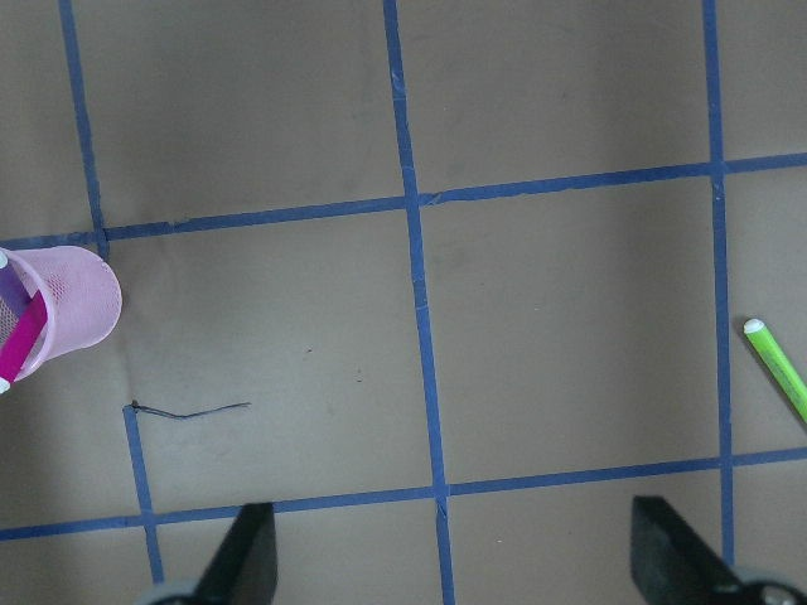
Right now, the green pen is 399 millimetres from the gripper tips.
